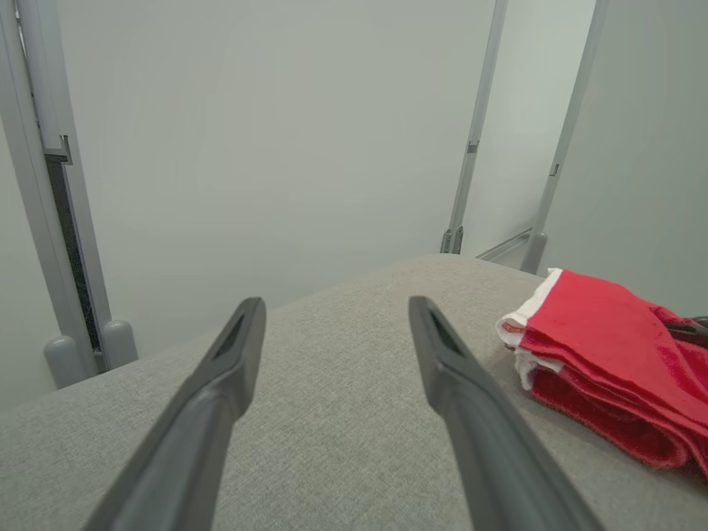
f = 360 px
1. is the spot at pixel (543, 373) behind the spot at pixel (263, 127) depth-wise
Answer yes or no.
no
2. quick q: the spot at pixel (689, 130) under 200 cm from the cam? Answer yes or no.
yes
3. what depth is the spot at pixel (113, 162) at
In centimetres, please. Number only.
47.3
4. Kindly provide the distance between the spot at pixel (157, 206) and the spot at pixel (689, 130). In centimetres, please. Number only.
104.7
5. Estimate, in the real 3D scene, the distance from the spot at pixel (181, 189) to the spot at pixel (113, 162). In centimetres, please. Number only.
9.9
